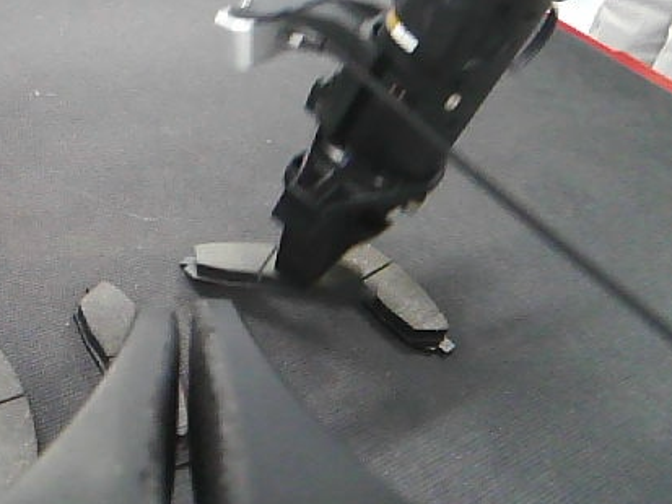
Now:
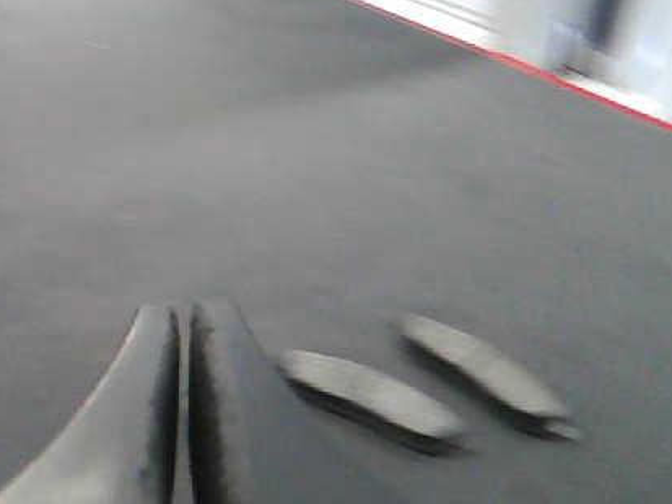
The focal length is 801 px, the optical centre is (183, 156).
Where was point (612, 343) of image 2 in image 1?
[509, 264]
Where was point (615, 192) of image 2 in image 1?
[538, 111]
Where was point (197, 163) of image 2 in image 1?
[121, 40]
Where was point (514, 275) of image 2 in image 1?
hidden
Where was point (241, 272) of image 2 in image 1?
[152, 162]
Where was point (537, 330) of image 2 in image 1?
[439, 246]
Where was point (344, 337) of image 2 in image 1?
[248, 238]
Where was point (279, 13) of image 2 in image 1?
out of view
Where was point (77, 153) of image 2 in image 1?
out of view
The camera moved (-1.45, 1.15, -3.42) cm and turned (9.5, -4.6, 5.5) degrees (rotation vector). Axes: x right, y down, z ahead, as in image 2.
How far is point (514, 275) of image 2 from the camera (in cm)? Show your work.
Same point in image 1: hidden, so can't triangulate
Estimated depth ≈ 60.8 cm
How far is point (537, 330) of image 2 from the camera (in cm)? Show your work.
Same point in image 1: (439, 246)
Lens distortion: small
Corrected for the turn = (439, 246) rotated by (-9.5, 4.6, -5.5) degrees = (536, 359)
Parallax in y = 359 - 330 = 29 px
Pixels from centre = 359 - 156 = 203 px
Depth = (focal length × move down - pixels from centre × move ahead) / parallax = (801 × 1.15 - 203 × (-3.42)) / 29 = (921.15 - (-694.26)) / 29 = 1615.41 / 29 = 55.7 cm
